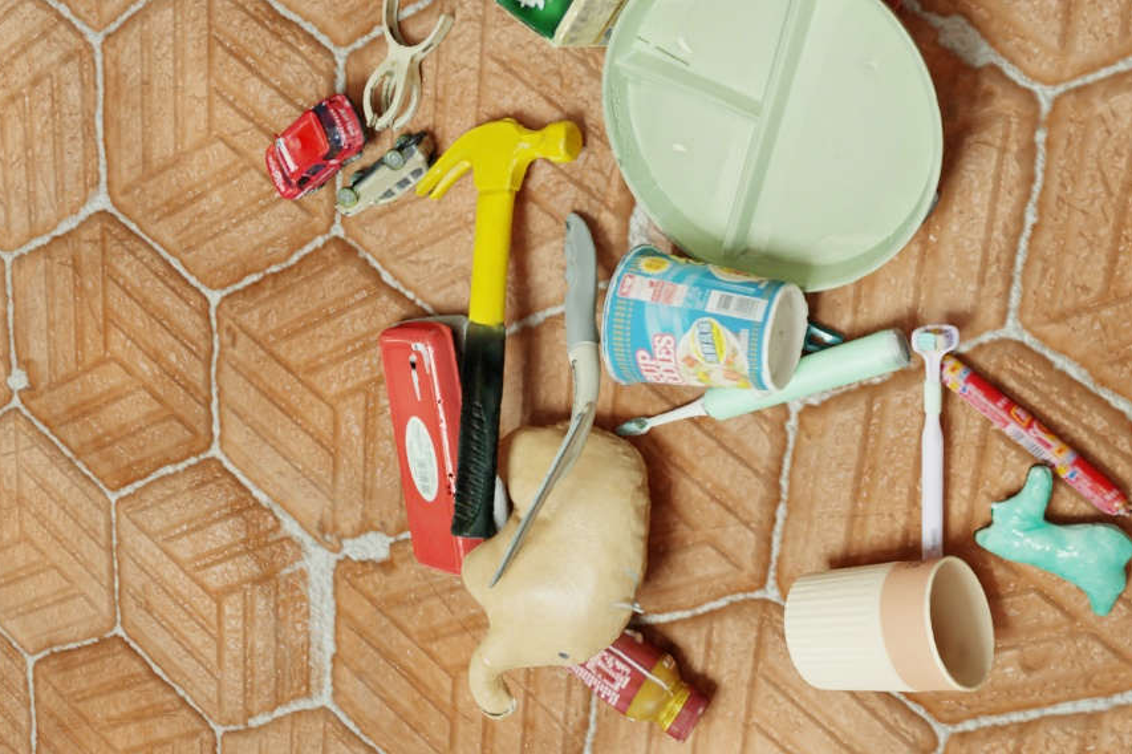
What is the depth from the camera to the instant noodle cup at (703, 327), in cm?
80.1
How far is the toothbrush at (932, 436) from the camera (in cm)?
78.7
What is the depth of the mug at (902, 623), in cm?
80.2
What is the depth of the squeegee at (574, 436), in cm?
81.9
